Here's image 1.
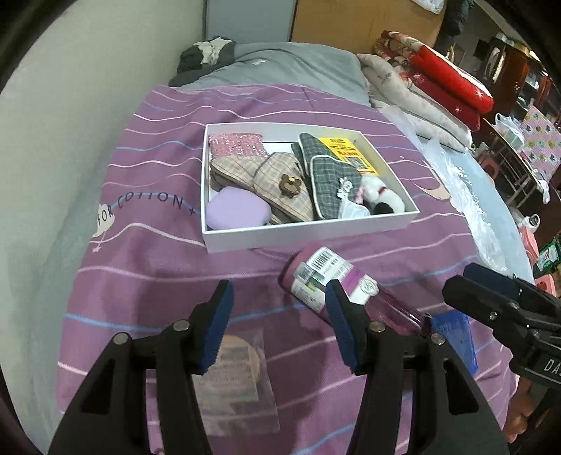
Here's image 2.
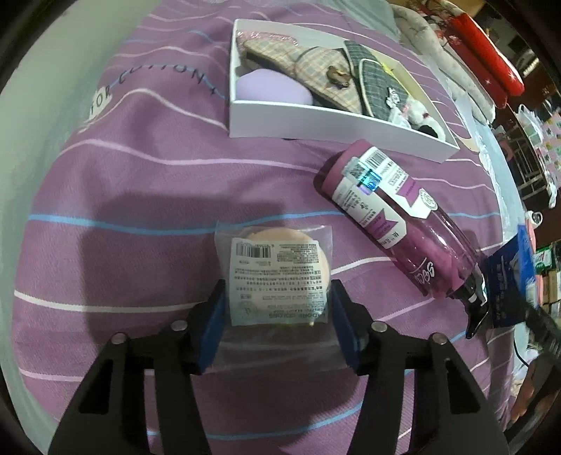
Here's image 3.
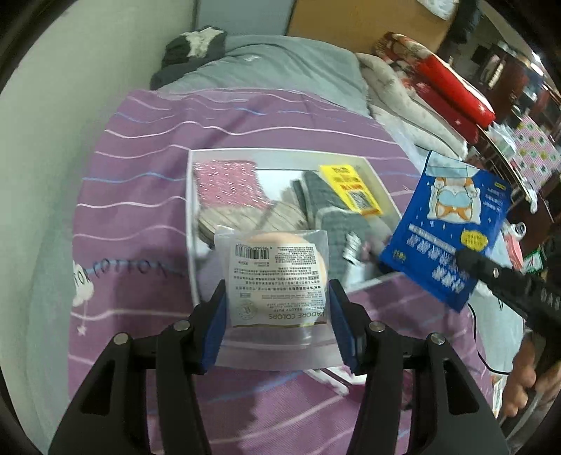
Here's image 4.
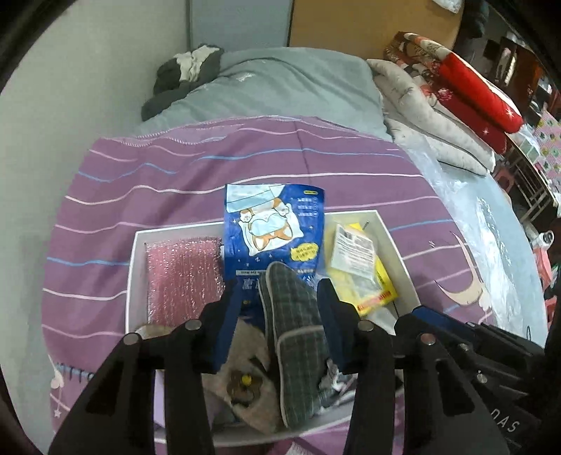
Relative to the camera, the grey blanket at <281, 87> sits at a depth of 45.0cm.
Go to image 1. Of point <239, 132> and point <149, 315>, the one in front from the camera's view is point <149, 315>.
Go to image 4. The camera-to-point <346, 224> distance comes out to 23.3cm.
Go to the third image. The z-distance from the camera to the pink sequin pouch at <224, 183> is 24.0cm.
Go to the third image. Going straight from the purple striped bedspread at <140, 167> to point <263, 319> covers 23.1cm.
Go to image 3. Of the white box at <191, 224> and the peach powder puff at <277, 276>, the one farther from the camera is the white box.
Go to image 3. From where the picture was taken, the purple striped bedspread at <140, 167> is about 21.5cm away.
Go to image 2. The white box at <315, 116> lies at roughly 14.0cm from the camera.
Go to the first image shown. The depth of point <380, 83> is 62.5cm.
